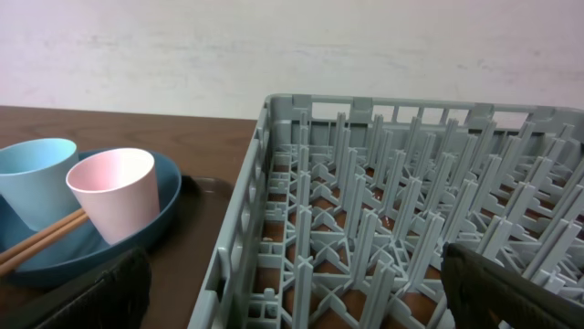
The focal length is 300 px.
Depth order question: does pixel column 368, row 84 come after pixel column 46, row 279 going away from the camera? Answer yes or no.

Yes.

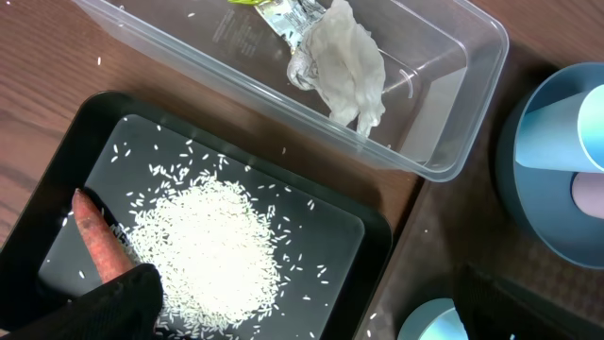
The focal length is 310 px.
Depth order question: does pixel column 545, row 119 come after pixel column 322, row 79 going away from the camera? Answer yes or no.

Yes.

